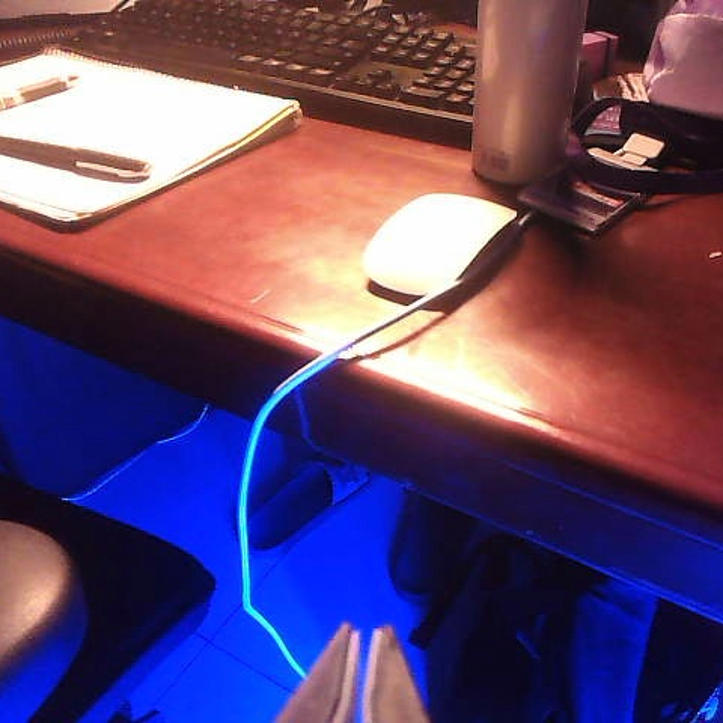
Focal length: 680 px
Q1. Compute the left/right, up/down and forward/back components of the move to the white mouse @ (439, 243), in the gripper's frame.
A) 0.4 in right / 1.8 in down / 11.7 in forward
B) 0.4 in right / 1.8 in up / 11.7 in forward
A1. A)

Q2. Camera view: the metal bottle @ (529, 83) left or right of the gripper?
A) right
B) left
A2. A)

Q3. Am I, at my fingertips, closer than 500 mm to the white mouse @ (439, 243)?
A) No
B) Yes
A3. B)

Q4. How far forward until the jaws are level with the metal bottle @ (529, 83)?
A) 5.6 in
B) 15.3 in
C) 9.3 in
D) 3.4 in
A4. B)

